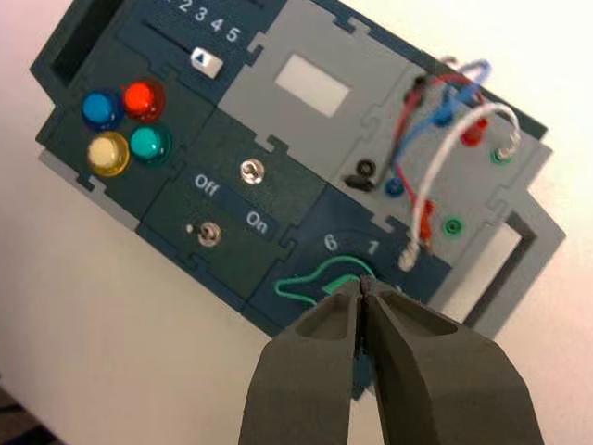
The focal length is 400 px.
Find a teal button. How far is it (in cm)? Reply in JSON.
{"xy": [149, 143], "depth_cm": 28.0}
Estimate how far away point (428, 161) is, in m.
0.265
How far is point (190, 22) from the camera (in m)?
0.290
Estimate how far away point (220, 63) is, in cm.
28.1
